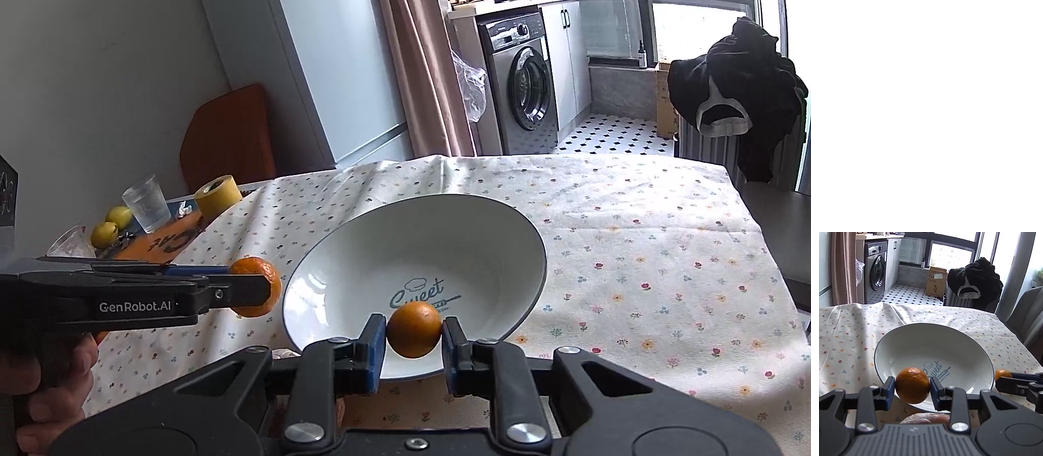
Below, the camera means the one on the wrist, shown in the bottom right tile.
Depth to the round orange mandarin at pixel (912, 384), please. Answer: 0.138 m
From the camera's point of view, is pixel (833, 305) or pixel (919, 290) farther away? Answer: pixel (919, 290)
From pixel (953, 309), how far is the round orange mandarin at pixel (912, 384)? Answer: 0.427 m
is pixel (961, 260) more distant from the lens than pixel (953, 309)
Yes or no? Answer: yes
